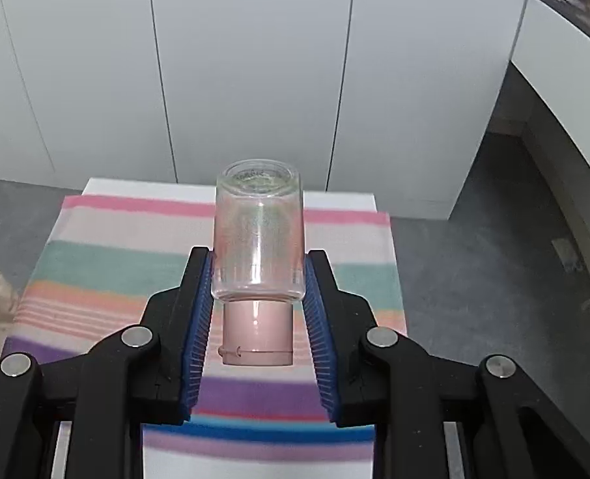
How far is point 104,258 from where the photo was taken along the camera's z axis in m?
0.583

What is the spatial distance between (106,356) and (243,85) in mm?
959

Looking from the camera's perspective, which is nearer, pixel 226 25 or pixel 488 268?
pixel 226 25

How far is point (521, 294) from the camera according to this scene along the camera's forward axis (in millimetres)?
1112

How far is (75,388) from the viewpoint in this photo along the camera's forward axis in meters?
0.068

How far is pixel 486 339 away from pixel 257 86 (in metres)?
0.925

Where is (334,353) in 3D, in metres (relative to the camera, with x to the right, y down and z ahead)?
(0.009, 0.024, 0.083)

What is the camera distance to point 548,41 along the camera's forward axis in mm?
662

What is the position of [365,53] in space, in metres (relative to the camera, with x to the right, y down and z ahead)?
(0.174, -0.428, 0.857)

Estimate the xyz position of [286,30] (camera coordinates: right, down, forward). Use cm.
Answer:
(-1.2, -46.8, 82.1)

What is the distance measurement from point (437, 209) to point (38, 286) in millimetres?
1140

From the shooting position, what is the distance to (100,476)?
47 millimetres

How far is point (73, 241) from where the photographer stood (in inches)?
23.44

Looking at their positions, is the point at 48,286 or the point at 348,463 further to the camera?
the point at 48,286

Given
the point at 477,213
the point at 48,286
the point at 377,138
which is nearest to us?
the point at 48,286

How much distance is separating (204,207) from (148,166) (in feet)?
1.947

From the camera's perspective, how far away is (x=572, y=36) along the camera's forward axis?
1.889ft

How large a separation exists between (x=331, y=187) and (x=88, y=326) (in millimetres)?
844

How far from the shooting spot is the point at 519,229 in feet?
4.204

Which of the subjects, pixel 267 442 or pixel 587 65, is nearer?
pixel 267 442

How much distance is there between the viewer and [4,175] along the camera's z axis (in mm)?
1229

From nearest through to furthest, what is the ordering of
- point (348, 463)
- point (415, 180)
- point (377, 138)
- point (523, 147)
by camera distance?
point (348, 463) < point (377, 138) < point (415, 180) < point (523, 147)

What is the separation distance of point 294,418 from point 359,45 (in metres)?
0.779
